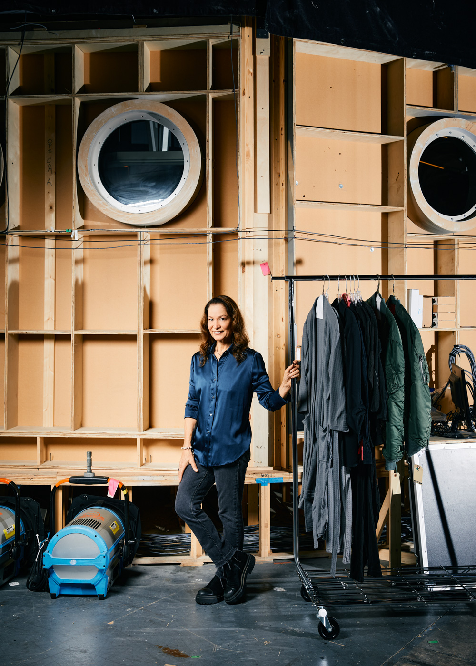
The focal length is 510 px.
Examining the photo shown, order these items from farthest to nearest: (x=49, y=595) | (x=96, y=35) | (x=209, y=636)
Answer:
(x=96, y=35) → (x=49, y=595) → (x=209, y=636)

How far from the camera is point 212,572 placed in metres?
3.05

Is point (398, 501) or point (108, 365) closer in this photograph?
point (398, 501)

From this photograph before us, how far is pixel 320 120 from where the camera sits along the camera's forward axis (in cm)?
367

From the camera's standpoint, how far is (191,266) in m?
3.63

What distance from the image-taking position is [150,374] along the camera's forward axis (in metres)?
3.66

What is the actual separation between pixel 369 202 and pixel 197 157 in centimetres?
133

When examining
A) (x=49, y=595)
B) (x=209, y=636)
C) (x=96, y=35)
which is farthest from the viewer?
(x=96, y=35)

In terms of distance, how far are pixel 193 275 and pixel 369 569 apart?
218 centimetres

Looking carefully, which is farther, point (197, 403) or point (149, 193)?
point (149, 193)

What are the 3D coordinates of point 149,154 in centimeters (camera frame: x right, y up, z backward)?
(-62, 124, -352)

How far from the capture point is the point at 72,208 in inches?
143

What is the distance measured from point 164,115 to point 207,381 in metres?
1.88

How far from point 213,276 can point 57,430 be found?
150 centimetres

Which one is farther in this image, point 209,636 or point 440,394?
point 440,394

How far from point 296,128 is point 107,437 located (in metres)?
2.42

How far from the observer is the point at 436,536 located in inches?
112

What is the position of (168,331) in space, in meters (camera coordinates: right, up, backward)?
(-0.46, 0.01, -3.38)

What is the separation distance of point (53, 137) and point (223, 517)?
2.84 metres

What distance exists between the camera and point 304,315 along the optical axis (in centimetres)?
368

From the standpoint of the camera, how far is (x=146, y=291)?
3514 millimetres

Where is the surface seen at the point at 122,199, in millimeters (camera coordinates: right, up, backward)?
(-805, 931, -3518)

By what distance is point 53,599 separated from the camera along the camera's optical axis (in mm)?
2711
